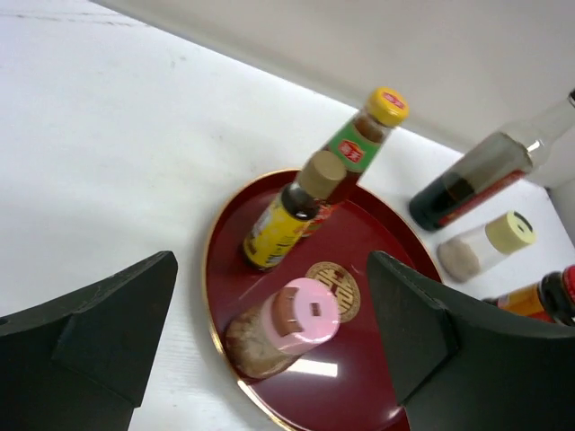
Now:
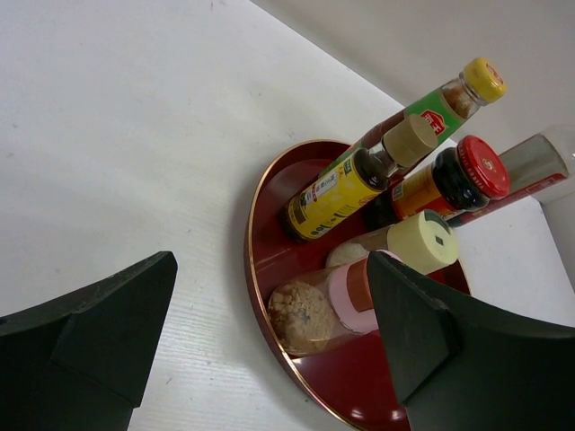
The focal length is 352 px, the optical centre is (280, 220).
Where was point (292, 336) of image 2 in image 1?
[248, 360]
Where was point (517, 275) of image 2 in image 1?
[514, 269]
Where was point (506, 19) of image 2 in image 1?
[457, 23]
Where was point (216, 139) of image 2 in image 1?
[177, 187]
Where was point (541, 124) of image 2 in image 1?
[524, 112]
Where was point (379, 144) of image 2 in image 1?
[297, 182]
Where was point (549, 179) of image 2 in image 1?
[511, 175]
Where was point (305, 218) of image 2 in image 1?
[256, 250]
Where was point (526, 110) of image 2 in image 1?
[504, 102]
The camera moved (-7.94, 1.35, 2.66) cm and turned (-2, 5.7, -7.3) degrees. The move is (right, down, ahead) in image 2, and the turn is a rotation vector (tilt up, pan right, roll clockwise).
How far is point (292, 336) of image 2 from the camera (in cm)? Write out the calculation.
Match in image 1: (248, 360)
Lens distortion: small
Corrected for the turn = (248, 360) rotated by (2, -5.7, 7.3) degrees = (196, 341)
Parallax in x = 196 - 292 = -96 px
Pixels from centre = 196 - 280 = -84 px
Depth = (focal length * move right - pixels from centre * move ahead) / parallax = (352 * (-7.94) - (-84) * 2.66) / (-96) = (-2794.88 - (-223.44)) / (-96) = -2571.44 / (-96) = 26.8 cm
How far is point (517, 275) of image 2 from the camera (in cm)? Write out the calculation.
Match in image 1: (514, 269)
Lens distortion: small
Corrected for the turn = (514, 269) rotated by (2, -5.7, 7.3) degrees = (459, 279)
Parallax in x = 459 - 517 = -58 px
Pixels from centre = 459 - 280 = 179 px
Depth = (focal length * move right - pixels from centre * move ahead) / parallax = (352 * (-7.94) - 179 * 2.66) / (-58) = (-2794.88 - 476.14) / (-58) = -3271.02 / (-58) = 56.4 cm
